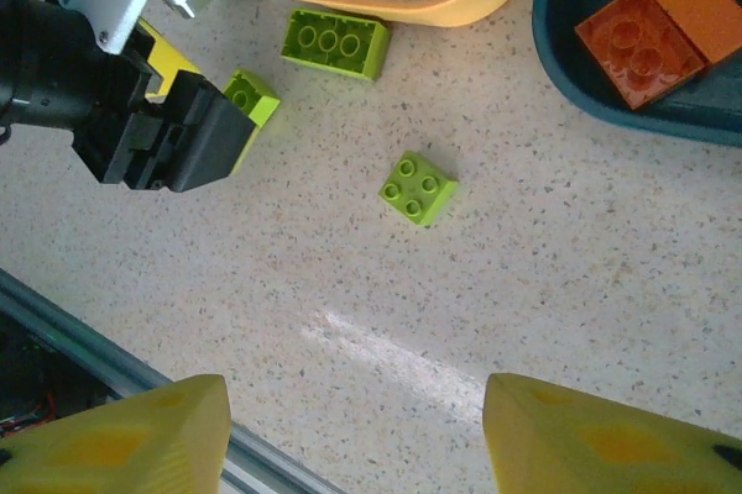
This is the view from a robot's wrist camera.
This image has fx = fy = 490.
Query: Would it be wrong to say the gripper is to the left of the aluminium rail near (88,348) in the wrist camera image?
Result: yes
Query: Suppose scene points in front of the lens get negative z values. Which object's z is the maximum of the two, the aluminium rail near (88,348) or the long lime brick near (335,42)?
Result: the long lime brick
Query: If this photo were rotated 180 degrees, which side of the aluminium rail near (88,348) would the long lime brick near (335,42) be on: right or left?
Result: left
